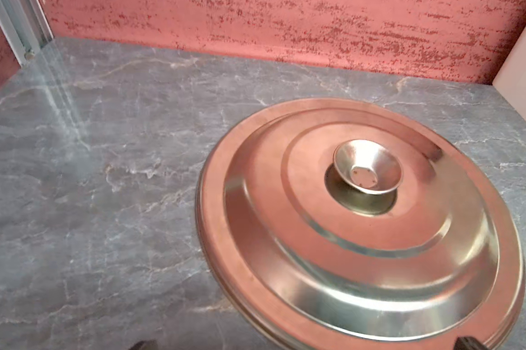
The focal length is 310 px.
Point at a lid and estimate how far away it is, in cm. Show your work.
Position in the image: (359, 232)
Edge pixels: (214, 148), (507, 332)
Apparent size = √((507 − 214)² + (332 − 148)²) = 346 px
True size ≈ 24.8 cm
Depth = focal length × true size / apparent size = 310 × 24.8 / 346 = 22.2 cm
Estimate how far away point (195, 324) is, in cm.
17.5
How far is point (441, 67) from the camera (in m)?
0.461
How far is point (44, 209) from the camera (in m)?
0.210
